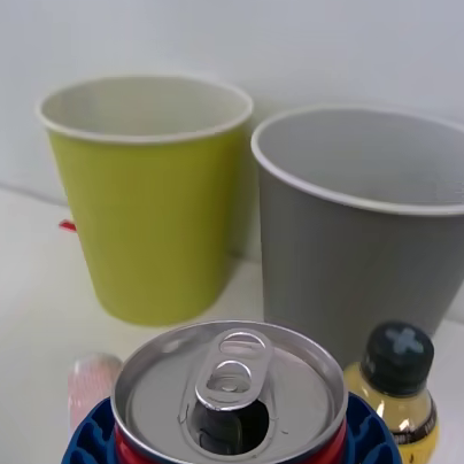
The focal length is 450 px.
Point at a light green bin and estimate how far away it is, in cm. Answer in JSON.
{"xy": [147, 203], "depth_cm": 41.1}
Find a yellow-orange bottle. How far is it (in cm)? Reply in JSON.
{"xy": [401, 406], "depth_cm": 21.8}
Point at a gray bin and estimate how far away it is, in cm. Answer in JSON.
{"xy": [371, 242], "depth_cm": 30.3}
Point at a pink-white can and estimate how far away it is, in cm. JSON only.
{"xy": [93, 386], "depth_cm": 38.1}
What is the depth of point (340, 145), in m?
0.444
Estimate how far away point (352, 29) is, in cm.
41.3
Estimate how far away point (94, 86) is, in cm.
48.0
